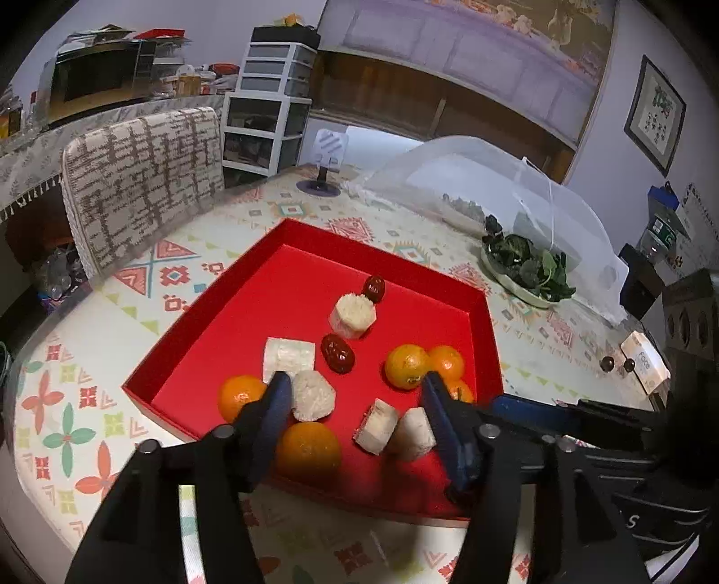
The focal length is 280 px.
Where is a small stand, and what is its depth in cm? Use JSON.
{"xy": [318, 187], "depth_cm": 47.2}
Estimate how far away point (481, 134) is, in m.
1.20
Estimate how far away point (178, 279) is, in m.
0.22
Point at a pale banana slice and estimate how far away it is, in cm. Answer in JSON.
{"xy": [288, 356], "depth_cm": 15.6}
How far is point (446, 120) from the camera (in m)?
1.21
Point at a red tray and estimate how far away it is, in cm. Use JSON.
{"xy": [283, 289], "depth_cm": 24.6}
